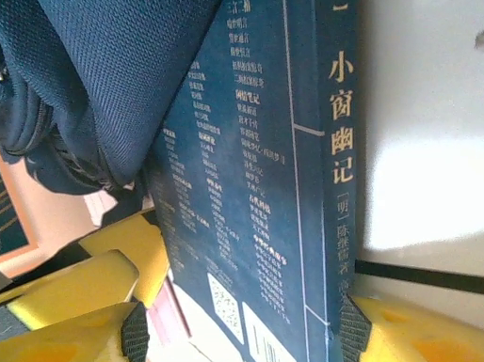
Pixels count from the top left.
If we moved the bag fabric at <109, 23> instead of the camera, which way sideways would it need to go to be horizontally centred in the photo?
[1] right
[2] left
[1]
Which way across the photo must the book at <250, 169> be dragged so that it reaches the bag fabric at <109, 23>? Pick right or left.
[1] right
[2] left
[2]
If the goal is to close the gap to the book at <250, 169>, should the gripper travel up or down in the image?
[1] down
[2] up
[2]
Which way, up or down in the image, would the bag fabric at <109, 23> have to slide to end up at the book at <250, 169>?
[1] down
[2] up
[1]
